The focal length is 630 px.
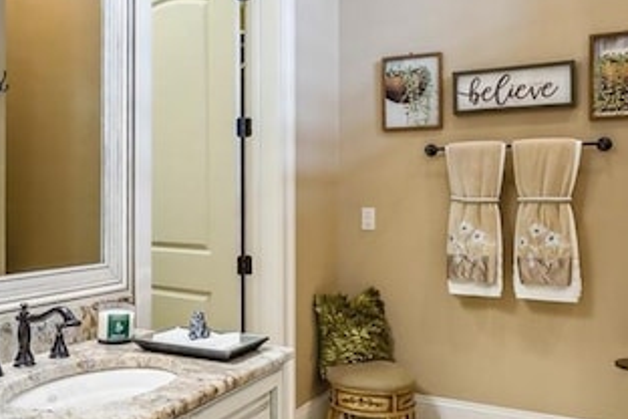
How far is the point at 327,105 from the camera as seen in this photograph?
10.4 ft

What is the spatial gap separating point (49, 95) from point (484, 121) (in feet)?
6.65

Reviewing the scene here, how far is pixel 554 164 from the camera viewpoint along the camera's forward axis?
2.82 m

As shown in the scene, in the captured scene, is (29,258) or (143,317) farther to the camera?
(143,317)

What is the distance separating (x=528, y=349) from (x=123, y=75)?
7.11ft

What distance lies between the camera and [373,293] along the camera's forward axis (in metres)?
3.22

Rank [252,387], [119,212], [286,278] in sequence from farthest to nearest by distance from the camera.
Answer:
[286,278]
[119,212]
[252,387]

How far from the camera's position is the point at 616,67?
110 inches

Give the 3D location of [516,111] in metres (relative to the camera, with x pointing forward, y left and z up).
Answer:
(2.96, -0.89, 0.44)

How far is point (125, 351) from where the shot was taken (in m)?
1.56

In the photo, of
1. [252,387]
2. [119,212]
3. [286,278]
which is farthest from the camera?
[286,278]

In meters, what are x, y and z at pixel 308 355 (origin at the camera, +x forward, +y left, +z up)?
(3.03, 0.03, -0.69)

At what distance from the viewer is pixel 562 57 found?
290cm

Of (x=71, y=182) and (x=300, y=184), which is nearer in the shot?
(x=71, y=182)

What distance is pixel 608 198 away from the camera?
2853 millimetres

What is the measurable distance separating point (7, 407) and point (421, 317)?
2.31 metres

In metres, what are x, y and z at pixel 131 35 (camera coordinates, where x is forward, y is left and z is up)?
(1.86, 0.55, 0.52)

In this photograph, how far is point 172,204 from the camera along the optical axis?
118 inches

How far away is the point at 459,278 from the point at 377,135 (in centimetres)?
81

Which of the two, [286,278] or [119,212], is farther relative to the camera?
[286,278]

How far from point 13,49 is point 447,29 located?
2.13 metres

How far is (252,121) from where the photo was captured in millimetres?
2848

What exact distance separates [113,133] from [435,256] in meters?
1.81
